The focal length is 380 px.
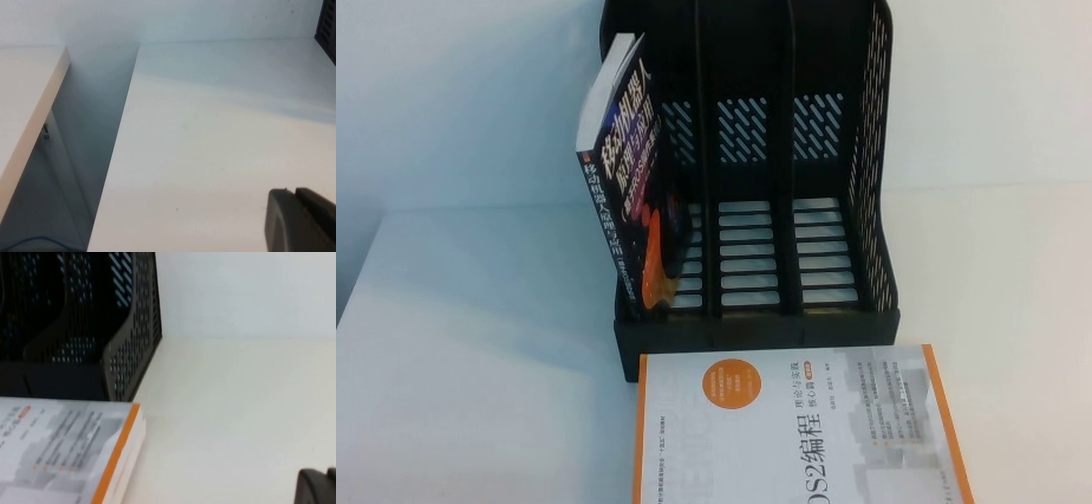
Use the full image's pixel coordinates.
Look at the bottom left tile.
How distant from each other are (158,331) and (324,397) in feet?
0.89

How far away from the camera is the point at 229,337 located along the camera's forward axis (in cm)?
61.5

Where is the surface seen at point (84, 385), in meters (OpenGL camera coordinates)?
(-0.083, -0.007, -0.381)

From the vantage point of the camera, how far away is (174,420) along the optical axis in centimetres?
42.9

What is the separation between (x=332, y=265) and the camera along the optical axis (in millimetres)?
536

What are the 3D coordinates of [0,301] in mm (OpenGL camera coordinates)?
(-222, 101, -514)

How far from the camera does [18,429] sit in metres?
0.36

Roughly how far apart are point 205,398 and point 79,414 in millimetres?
163

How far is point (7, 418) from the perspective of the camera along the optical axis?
14.65 inches

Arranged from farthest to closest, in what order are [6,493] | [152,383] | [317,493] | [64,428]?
[152,383] → [64,428] → [6,493] → [317,493]

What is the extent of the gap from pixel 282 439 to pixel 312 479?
300 mm

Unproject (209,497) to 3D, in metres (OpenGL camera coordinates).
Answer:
(0.036, -0.105, -0.330)

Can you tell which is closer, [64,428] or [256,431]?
[64,428]

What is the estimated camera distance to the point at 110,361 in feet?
1.26

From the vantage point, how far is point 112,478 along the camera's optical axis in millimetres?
297

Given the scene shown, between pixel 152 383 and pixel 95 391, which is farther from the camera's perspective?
pixel 152 383

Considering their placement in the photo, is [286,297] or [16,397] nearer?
[16,397]

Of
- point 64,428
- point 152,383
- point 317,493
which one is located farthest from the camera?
point 152,383

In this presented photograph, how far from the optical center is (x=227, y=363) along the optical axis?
1.765 feet

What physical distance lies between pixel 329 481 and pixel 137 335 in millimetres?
397

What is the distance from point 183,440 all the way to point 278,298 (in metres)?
0.29

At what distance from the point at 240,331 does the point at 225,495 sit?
0.33 m

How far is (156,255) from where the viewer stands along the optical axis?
569 mm
